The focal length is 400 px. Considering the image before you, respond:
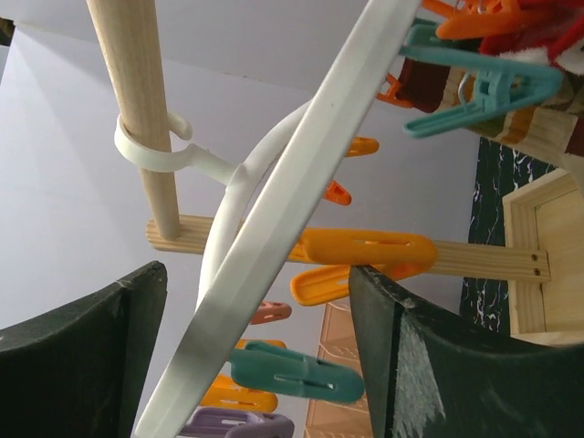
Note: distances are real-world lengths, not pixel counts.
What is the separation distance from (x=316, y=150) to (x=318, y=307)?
26.42 inches

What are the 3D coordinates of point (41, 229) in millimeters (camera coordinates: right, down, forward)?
(-455, 19, 695)

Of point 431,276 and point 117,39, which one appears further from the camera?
point 431,276

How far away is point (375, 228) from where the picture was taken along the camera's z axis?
31.51 inches

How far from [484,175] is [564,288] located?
303 millimetres

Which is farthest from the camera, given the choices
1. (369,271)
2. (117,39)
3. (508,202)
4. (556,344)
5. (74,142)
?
(74,142)

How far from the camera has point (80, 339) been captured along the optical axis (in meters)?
0.08

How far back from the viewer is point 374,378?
11.4 cm

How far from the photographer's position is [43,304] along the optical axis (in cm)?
68.7

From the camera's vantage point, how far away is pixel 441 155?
2.759 ft

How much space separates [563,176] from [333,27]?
40.7cm

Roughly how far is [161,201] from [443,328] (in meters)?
0.33

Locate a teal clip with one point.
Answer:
(295, 374)

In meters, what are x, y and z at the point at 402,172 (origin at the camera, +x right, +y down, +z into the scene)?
(0.227, -0.094, 0.821)

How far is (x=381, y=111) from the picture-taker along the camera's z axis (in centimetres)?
82.5

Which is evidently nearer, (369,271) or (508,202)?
(369,271)

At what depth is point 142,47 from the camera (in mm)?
185

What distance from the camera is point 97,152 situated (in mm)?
724
